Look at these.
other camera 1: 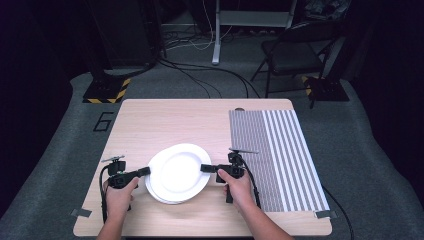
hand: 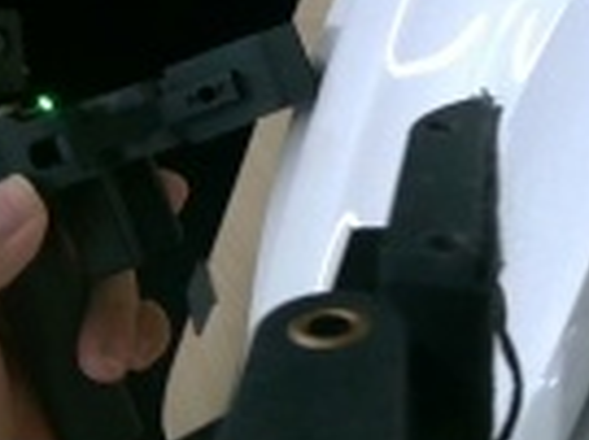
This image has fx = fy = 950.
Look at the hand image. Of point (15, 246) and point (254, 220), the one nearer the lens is point (15, 246).
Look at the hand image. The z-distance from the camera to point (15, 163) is 27.1cm.
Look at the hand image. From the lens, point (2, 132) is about 26.9cm away.
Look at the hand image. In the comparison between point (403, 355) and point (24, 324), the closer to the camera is point (403, 355).
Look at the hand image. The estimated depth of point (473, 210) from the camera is 8.0cm.
